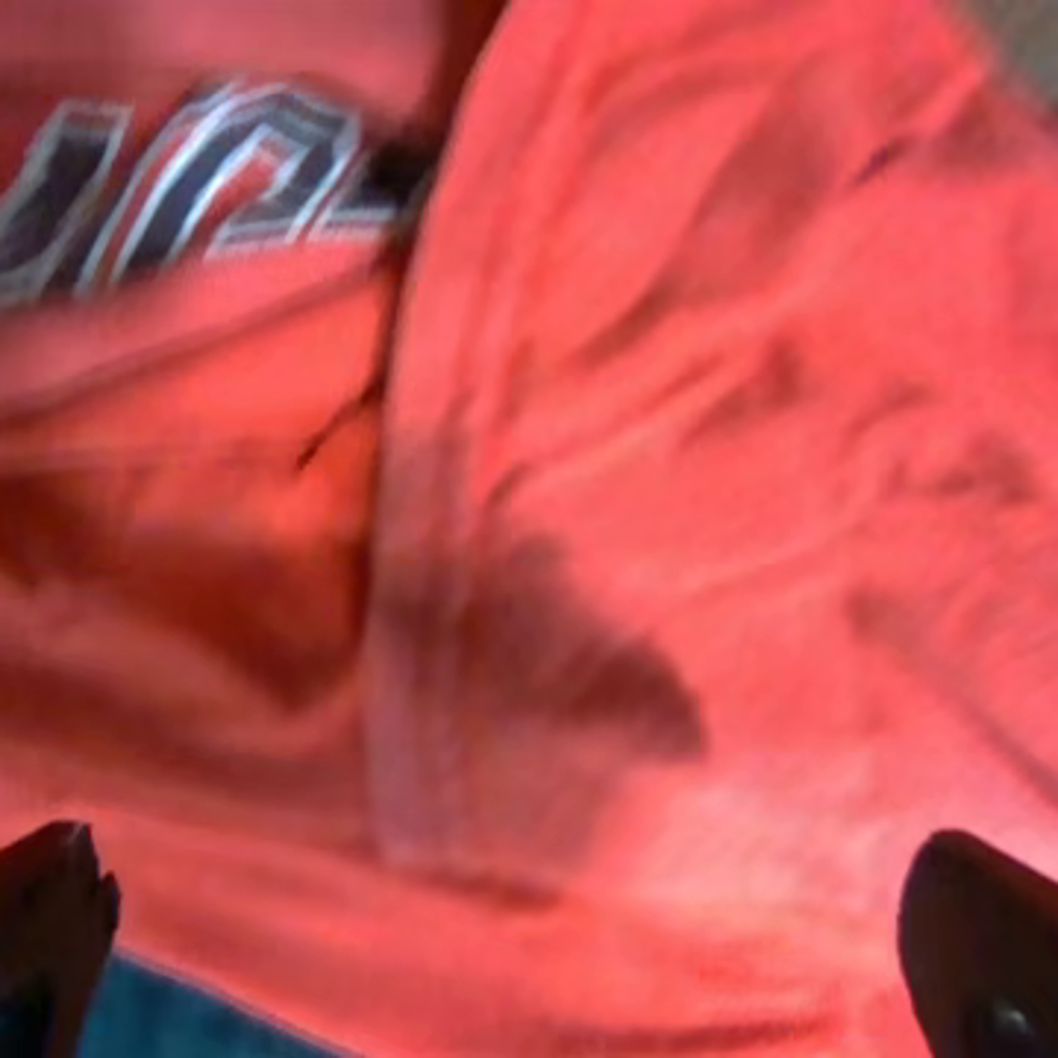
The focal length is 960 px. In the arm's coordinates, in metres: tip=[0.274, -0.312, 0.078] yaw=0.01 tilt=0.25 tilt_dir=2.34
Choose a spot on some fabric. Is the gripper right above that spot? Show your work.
Fabric: pixel (836, 509)
Spot straight below the gripper: (555, 697)
Offset right in the image ≈ 0.036 m
Offset up in the image ≈ 0.029 m
Image right, in the arm's axes = (cos(yaw), sin(yaw)) = (cos(0.01), sin(0.01)) = (1.000, 0.010)
Image up, in the arm's axes = (-sin(yaw), cos(yaw)) = (-0.010, 1.000)
Move = offset right × image right + offset up × image up = 0.036 × (1.000, 0.010) + 0.029 × (-0.010, 1.000) = (0.036, 0.029) m
Target = tip + move = (0.274, -0.312) + (0.036, 0.029) = (0.310, -0.283) m
Distance to move = √(0.036² + 0.029²) = 0.046 m
Lined up (within 0.02 m)? 0.046 ≥ 0.02, so no
